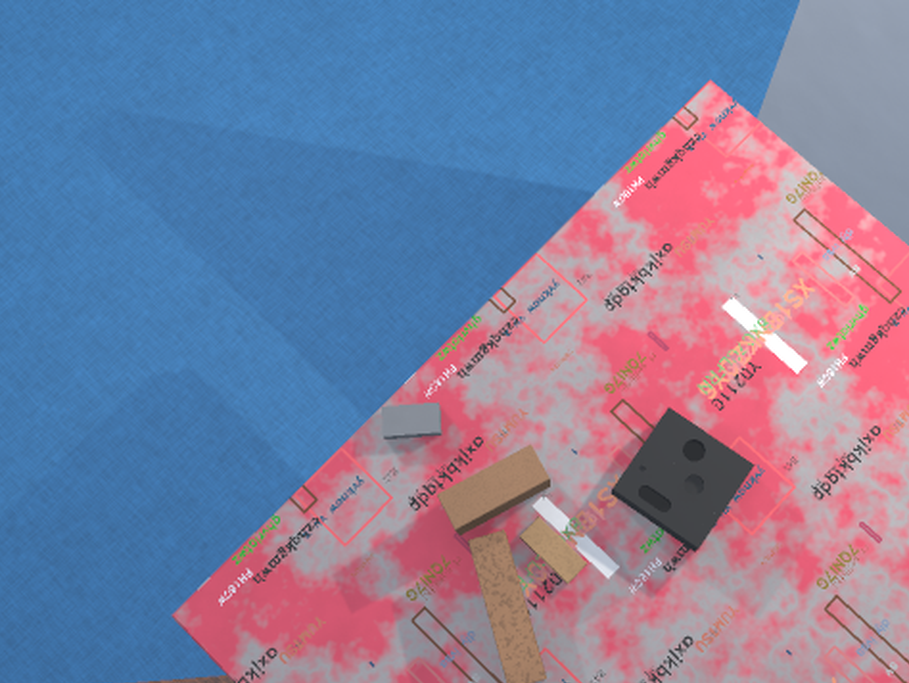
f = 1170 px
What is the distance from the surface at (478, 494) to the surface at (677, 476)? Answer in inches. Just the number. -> 7.2
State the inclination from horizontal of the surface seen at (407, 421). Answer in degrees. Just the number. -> 0
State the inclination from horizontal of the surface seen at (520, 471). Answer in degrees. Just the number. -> 0
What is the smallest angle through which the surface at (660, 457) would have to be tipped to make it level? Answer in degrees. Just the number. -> 0
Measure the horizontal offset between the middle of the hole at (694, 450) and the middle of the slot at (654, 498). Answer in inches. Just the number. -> 2.3
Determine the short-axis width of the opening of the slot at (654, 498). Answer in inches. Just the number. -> 0.5
